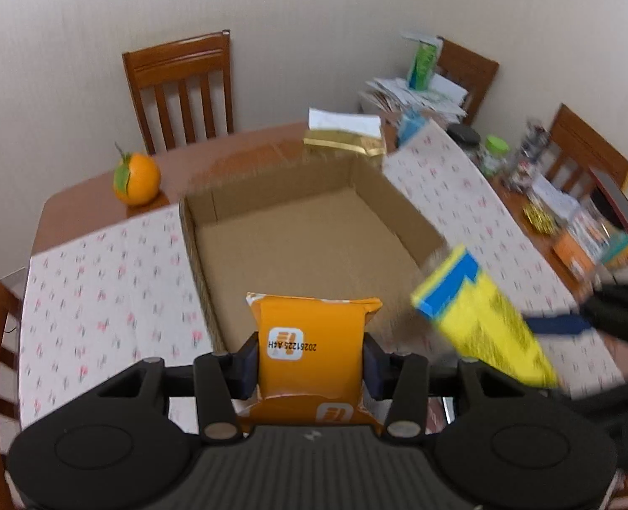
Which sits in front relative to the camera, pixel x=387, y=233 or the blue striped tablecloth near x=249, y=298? I'd need a view that shows the blue striped tablecloth, and this one doesn't.
Please report the distance between the lens and the yellow packet near x=483, y=319. Answer in metres. A rough figure will do. 0.17 m
Find the depth of pixel x=465, y=62. Answer in metres. A rough figure will do. 1.11 m
Tell me how far into the scene pixel x=163, y=151 sits, measured from the camera. Answer in metres. A rough figure will do. 1.08 m
If I drew a straight line from the flowered tablecloth near x=107, y=285 to pixel x=396, y=345, how long would it be in metres? A rough figure will do. 0.36 m
